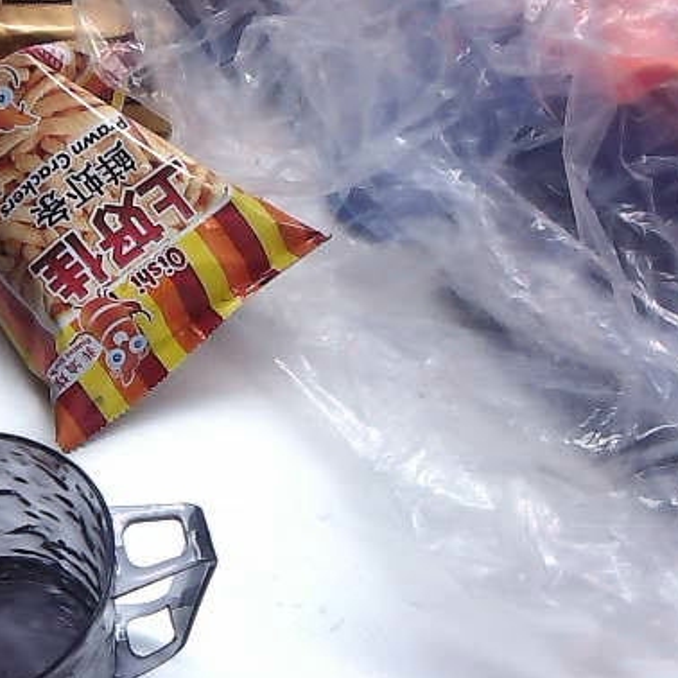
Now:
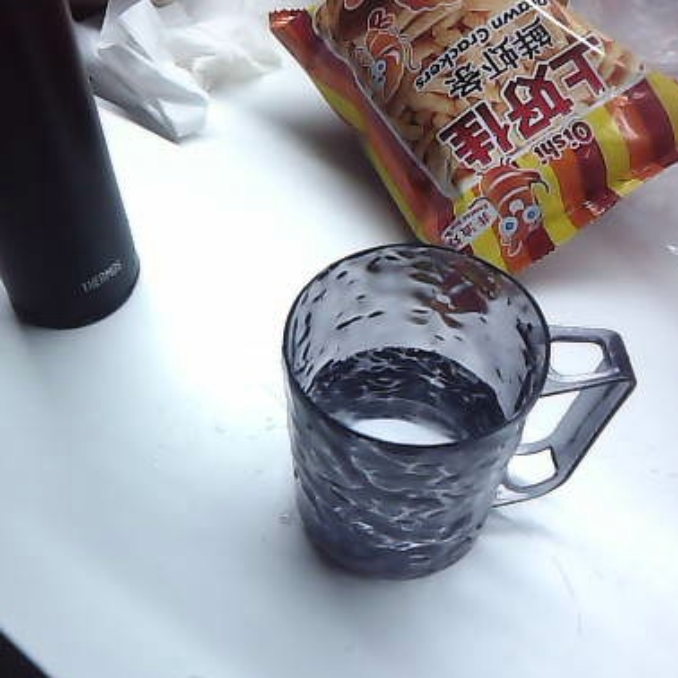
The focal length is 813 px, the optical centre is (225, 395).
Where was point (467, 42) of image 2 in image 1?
[48, 168]
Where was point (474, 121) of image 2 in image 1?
[65, 252]
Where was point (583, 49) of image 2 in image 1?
[169, 172]
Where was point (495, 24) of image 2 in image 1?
[76, 149]
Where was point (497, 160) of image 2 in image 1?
[94, 292]
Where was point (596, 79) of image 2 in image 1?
[184, 204]
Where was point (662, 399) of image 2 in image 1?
[281, 519]
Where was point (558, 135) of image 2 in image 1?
[153, 262]
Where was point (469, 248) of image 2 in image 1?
[77, 386]
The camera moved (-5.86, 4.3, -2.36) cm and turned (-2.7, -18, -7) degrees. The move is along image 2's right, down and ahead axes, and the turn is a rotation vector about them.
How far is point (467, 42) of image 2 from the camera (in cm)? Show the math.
In image 1: (48, 168)
Lens distortion: small
Without the rotation = (48, 168) rotated by (2.7, 18, 7) degrees = (337, 125)
Disparity in x = 337 - 467 = -130 px
Pixels from centre = 337 - 225 = 112 px
Depth = (focal length * move right - pixels from centre * move ahead) / disparity = (813 * (-5.86) - 112 * (-2.36)) / (-130) = (-4764.18 - (-264.32)) / (-130) = -4499.86 / (-130) = 34.6 cm
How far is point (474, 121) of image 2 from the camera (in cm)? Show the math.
In image 1: (65, 252)
Lens distortion: small
Without the rotation = (65, 252) rotated by (2.7, 18, 7) degrees = (343, 210)
Disparity in x = 343 - 474 = -131 px
Pixels from centre = 343 - 225 = 118 px
Depth = (focal length * move right - pixels from centre * move ahead) / disparity = (813 * (-5.86) - 118 * (-2.36)) / (-131) = (-4764.18 - (-278.48)) / (-131) = -4485.7 / (-131) = 34.2 cm
